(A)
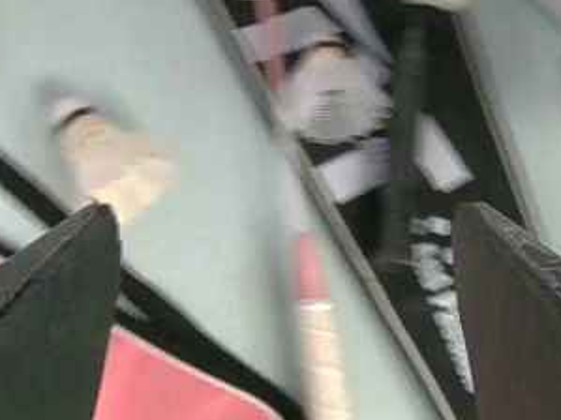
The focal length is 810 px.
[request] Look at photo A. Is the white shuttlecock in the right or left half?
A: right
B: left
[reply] B
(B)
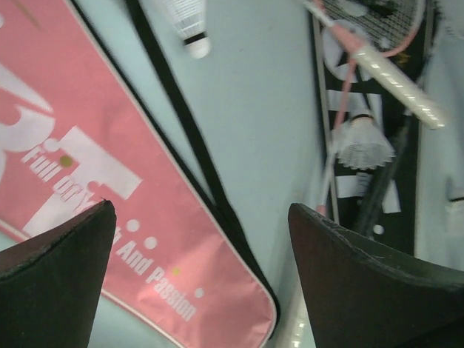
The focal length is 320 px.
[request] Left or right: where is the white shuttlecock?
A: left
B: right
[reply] B
